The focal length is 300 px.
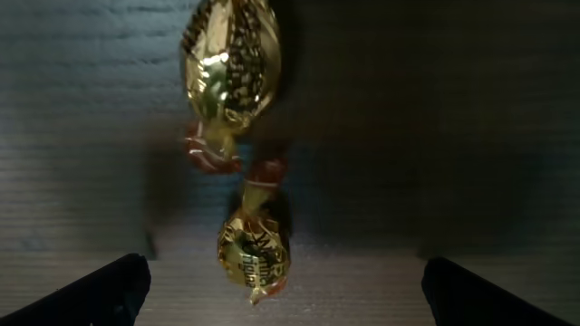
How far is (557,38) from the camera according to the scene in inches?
2.74

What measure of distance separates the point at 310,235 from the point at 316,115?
4.2 cm

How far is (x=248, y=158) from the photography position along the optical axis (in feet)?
0.276

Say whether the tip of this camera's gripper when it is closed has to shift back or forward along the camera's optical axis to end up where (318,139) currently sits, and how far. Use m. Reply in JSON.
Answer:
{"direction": "back", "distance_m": 0.018}

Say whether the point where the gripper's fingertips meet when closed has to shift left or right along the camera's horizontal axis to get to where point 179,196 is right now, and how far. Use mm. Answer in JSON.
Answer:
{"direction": "left", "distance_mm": 34}

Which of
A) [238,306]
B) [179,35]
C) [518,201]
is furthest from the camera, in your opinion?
[238,306]

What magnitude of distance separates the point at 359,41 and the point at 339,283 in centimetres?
8.5

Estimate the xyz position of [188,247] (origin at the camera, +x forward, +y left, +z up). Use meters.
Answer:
(0.102, 0.034, -0.028)

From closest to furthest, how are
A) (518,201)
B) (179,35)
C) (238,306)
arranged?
(179,35) → (518,201) → (238,306)

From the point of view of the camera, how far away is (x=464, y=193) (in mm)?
91

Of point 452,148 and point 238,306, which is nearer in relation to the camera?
point 452,148

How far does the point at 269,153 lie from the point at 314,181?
16 mm

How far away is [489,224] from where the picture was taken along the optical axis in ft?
0.318

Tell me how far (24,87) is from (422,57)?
9.9cm

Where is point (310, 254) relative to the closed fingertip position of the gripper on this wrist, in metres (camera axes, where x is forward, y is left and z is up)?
(0.005, -0.007, -0.001)

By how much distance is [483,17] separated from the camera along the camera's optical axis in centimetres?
6.7

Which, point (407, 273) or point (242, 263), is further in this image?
point (407, 273)

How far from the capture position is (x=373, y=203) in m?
0.092

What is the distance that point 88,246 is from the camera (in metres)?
0.102

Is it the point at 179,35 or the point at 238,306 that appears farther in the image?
the point at 238,306

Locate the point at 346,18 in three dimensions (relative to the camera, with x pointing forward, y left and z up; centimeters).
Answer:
(6.7, -1.3, 3.3)

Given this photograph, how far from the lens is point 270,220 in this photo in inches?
3.44

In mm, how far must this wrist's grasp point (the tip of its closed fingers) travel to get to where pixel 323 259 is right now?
14

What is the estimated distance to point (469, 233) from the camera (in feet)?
0.324

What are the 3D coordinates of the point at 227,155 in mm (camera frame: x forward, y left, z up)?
(71, 15, 3)

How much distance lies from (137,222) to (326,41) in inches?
3.14
